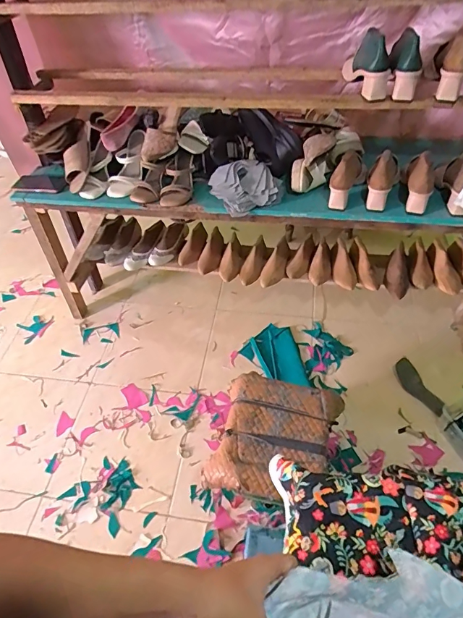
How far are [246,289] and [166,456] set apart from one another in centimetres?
78.2

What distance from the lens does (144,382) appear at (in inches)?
60.21

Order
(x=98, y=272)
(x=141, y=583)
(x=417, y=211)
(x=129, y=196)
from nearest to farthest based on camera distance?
1. (x=141, y=583)
2. (x=417, y=211)
3. (x=129, y=196)
4. (x=98, y=272)

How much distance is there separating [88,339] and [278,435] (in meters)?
0.95

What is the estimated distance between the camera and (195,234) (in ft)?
5.27

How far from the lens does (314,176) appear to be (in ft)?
3.82

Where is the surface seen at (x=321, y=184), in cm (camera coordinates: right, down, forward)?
(26.5, -36.5, 119.0)

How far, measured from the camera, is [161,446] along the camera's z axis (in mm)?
1353

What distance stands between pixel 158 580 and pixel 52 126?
1412 millimetres

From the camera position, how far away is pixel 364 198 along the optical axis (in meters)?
1.11

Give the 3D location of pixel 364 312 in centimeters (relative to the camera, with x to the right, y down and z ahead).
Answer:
(55.0, 1.6, 167.0)

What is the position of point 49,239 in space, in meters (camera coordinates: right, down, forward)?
(-0.670, -0.257, 1.492)

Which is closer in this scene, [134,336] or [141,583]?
[141,583]

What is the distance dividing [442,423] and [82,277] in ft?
4.68

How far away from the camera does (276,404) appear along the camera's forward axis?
112.9 cm

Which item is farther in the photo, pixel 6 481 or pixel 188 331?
pixel 188 331

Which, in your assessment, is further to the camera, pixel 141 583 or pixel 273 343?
pixel 273 343

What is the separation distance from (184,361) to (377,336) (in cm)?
76.5

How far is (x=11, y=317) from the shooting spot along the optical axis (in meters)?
1.80

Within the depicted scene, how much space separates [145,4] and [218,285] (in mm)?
1034

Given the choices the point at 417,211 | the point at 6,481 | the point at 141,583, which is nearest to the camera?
the point at 141,583

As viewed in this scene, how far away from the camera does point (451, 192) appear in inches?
42.09

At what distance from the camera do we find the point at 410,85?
947 mm
